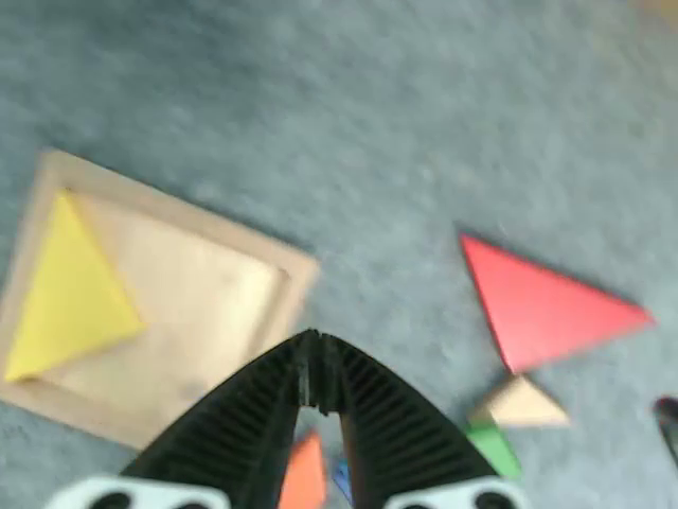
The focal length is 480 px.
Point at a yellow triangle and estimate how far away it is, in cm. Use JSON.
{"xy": [78, 312], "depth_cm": 21.0}
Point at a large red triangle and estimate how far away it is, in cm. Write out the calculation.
Pixel: (545, 315)
Opposite edges: (519, 371), (559, 274)
Size in the image = √((559 − 519)² + (371 − 274)²) = 105 px
True size ≈ 4.7 cm
Depth = focal length × true size / size in the image = 480 × 4.7 / 105 = 21.5 cm
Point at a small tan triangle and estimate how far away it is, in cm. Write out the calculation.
Pixel: (519, 405)
Opposite edges: (519, 376), (519, 426)
Size in the image = 426 − 376 = 50 px
True size ≈ 2.4 cm
Depth = focal length × true size / size in the image = 480 × 2.4 / 50 = 23.0 cm
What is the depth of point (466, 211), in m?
0.21
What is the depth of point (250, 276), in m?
0.21
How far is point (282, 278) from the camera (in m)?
0.21
